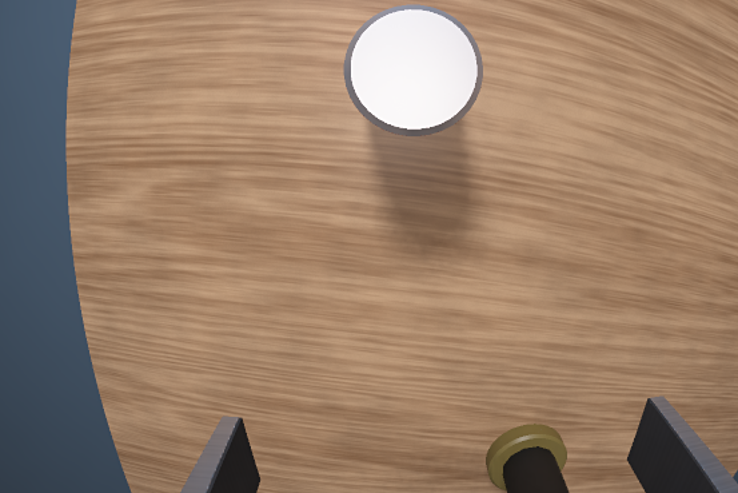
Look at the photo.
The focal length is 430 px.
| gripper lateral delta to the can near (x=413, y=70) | Left by 0.005 meters |
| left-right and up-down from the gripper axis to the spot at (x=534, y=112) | Right by 0.096 meters, then up by 0.093 meters |
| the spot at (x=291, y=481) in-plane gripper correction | Left by 0.137 meters, then down by 0.296 meters |
